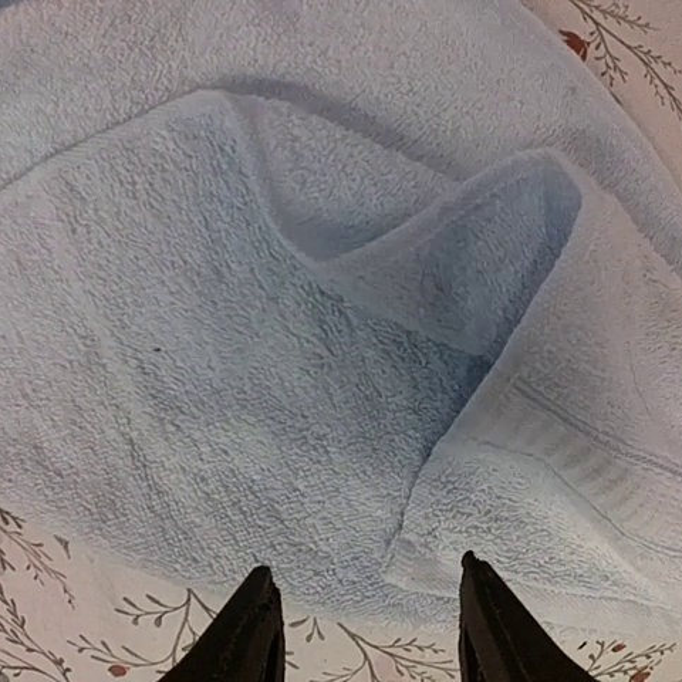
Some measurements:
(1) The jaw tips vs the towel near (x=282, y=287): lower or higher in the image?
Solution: lower
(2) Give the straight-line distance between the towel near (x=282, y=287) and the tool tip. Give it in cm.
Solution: around 8 cm
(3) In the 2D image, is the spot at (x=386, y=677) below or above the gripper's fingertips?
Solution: below
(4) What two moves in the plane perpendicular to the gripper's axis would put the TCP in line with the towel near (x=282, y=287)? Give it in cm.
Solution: left: 2 cm, then up: 4 cm
